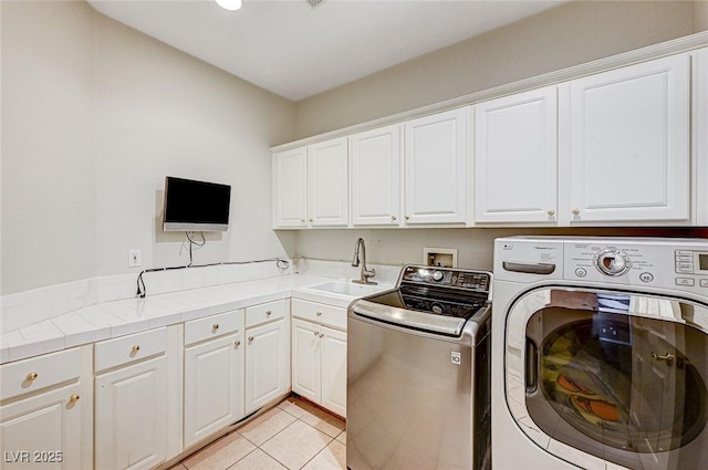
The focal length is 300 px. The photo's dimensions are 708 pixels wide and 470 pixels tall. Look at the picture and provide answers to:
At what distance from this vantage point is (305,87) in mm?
2914

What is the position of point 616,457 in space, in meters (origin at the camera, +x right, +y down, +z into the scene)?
(0.94, 0.80, 1.06)

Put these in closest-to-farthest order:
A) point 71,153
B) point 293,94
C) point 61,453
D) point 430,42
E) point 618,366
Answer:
point 618,366 → point 61,453 → point 71,153 → point 430,42 → point 293,94

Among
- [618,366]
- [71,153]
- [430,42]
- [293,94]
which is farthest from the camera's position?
[293,94]

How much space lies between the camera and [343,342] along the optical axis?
201 cm

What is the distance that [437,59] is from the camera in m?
2.33

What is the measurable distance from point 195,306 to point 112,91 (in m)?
1.50

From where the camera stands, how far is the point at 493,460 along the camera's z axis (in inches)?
51.4

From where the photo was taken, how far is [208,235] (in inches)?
96.3

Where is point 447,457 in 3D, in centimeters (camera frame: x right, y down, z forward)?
(43, 101, 135)

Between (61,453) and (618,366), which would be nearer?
(618,366)

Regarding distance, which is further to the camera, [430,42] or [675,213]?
[430,42]

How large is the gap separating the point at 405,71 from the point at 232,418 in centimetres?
290

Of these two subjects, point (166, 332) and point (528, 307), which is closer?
point (528, 307)

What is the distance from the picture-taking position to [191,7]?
1838 millimetres

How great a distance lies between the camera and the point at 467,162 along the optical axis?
72.0 inches

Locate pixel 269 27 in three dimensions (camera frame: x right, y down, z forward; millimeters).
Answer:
(-578, -1420, 2023)

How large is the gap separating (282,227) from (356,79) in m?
1.56

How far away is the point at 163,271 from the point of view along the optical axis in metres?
2.15

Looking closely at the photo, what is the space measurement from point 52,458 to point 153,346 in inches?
20.5

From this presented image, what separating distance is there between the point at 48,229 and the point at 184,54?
1.58m

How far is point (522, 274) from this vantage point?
1.23 metres

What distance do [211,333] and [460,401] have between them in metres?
1.45
